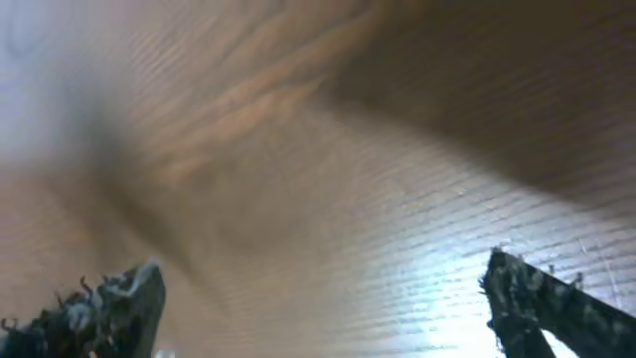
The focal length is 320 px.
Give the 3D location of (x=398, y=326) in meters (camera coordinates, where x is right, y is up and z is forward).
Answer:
(0.044, -0.079, 0.170)

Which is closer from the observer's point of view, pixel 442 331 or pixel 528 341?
pixel 528 341

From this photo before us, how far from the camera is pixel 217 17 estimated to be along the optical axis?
20.8 centimetres

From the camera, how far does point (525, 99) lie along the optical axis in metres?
0.131

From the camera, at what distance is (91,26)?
0.280 m

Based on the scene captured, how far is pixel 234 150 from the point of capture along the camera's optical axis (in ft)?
0.701

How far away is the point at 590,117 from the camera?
12.1 cm

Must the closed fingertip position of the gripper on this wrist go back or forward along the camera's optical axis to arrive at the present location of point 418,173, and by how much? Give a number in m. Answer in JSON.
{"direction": "forward", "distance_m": 0.061}

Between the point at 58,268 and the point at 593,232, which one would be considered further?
the point at 58,268

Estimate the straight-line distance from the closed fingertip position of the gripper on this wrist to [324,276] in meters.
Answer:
0.098

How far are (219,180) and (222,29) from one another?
9.9 cm

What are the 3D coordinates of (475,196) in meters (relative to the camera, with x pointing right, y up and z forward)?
(0.072, -0.008, 0.144)

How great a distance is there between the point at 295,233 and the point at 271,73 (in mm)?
97

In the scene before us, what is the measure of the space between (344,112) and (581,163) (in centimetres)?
10.4

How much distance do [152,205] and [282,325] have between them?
147 millimetres

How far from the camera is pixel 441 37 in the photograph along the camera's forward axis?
0.471 feet

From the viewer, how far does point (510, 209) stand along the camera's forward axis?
138 mm

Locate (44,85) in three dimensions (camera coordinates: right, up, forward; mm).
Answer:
(-286, 98, 337)

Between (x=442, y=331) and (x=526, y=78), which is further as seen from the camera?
(x=442, y=331)

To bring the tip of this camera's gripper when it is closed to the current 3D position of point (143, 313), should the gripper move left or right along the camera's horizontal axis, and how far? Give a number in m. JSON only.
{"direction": "left", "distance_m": 0.045}

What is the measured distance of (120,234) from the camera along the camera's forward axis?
0.296 metres

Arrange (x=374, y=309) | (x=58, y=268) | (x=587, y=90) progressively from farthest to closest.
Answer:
(x=58, y=268)
(x=374, y=309)
(x=587, y=90)

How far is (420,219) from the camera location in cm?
15.8

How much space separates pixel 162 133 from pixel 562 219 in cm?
25.4

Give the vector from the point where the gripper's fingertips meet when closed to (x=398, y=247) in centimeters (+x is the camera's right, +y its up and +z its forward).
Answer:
(4.3, -0.1, 7.0)

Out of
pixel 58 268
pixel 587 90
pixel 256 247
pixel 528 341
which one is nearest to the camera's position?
pixel 528 341

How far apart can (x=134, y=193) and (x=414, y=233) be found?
0.237 meters
